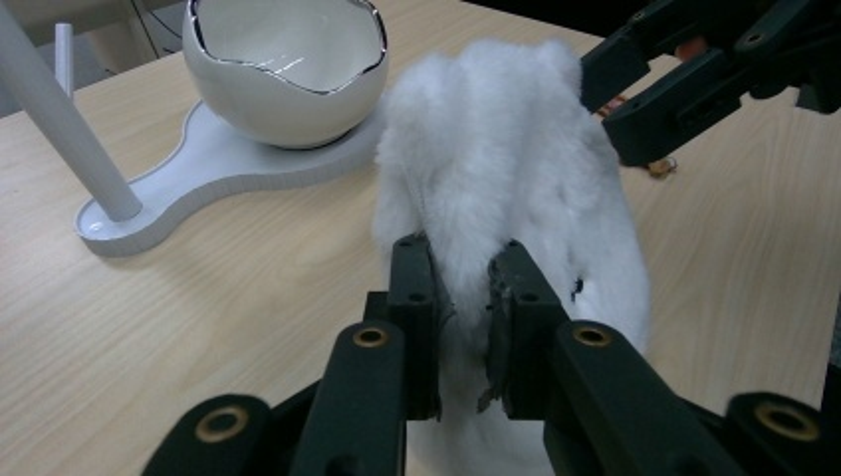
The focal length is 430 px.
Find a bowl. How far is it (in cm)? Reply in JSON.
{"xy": [276, 90], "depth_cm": 25.2}
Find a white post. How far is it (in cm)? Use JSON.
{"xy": [26, 78], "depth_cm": 20.3}
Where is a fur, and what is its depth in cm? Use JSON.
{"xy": [498, 161], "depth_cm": 11.2}
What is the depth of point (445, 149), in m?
0.110
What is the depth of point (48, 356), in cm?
21.9
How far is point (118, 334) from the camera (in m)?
0.228
